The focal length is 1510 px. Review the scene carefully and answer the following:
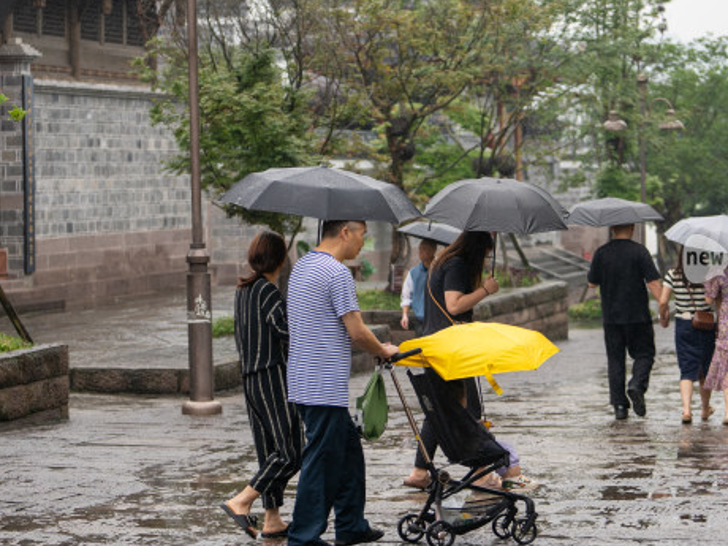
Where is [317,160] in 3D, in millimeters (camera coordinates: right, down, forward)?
(-564, -1358, 18272)

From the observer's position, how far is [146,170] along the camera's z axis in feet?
92.2

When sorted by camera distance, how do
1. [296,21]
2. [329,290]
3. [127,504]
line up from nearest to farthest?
[329,290]
[127,504]
[296,21]

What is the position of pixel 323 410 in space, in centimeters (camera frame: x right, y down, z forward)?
(-19, 66, 727)

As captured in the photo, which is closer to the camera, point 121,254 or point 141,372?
point 141,372

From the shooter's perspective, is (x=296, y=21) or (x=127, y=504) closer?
(x=127, y=504)

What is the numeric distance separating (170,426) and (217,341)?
213 inches

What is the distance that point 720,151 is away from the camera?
45.5m

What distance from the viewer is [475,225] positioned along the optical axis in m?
8.94

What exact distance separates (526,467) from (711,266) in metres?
3.71

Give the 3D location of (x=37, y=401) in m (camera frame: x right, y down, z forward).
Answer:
(-2.76, 1.08, 12.84)

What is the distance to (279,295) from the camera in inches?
299

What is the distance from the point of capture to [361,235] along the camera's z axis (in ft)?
24.7

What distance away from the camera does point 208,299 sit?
13650 mm

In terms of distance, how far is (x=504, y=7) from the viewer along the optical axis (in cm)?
2393

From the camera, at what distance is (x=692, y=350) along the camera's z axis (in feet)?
42.1

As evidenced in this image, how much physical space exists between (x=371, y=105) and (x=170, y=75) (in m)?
2.91

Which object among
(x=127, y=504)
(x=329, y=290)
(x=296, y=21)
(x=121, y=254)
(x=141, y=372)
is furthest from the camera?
(x=121, y=254)

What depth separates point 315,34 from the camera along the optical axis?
2216 cm

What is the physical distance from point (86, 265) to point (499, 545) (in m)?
19.2

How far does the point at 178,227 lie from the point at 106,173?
2881 mm

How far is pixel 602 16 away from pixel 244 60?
642 inches
